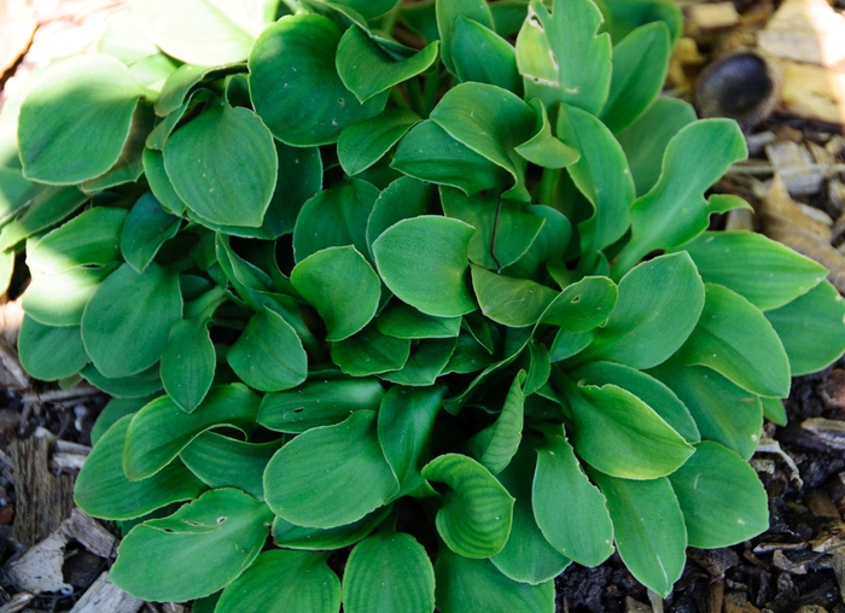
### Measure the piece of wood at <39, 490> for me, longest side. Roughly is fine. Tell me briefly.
Around 4 centimetres, longest side.

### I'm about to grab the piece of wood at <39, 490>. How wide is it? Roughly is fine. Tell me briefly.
About 2 centimetres, judging by the image.

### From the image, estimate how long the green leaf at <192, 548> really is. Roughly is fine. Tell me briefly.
Maybe 6 centimetres.

